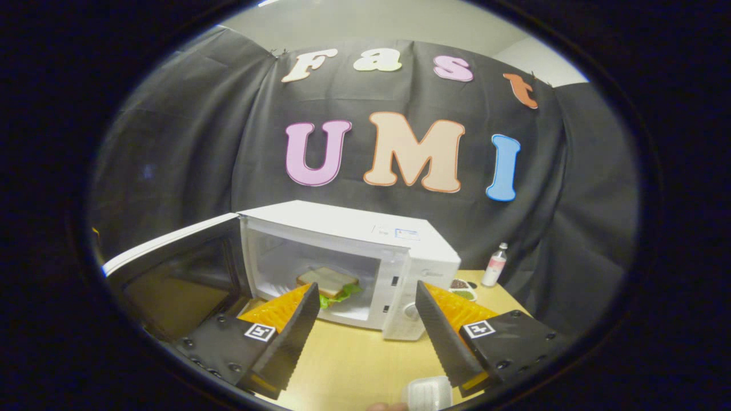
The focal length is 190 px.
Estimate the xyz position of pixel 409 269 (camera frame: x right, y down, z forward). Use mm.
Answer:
(64, 100, 245)

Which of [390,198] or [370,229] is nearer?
[370,229]

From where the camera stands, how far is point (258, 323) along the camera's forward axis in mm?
68

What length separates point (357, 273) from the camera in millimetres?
478

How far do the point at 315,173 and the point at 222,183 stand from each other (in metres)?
0.49

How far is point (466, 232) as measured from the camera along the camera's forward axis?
24.96 inches

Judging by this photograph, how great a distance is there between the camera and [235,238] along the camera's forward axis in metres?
0.27

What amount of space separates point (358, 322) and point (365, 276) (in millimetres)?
169

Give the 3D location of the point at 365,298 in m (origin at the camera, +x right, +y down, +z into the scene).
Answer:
(0.001, 0.240, 0.383)

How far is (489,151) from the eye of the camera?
56.2 cm

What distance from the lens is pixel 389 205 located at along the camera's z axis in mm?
665

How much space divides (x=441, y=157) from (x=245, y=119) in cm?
95.8

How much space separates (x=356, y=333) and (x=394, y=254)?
0.777 feet

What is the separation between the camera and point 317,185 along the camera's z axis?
0.69m

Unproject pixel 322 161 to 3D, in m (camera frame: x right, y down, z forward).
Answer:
(-0.166, -0.213, 0.677)

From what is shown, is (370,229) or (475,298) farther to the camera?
(475,298)

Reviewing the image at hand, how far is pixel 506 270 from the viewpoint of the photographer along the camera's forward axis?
24.66 inches

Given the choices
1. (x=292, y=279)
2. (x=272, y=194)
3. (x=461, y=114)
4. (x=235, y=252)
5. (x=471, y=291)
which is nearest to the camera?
(x=235, y=252)

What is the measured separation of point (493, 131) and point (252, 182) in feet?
3.58

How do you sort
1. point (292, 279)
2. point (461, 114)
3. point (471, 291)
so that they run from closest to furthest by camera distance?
point (292, 279)
point (471, 291)
point (461, 114)

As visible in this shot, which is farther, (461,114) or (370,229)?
(461,114)

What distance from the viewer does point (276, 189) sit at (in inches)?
28.02

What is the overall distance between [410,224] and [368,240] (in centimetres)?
18.4
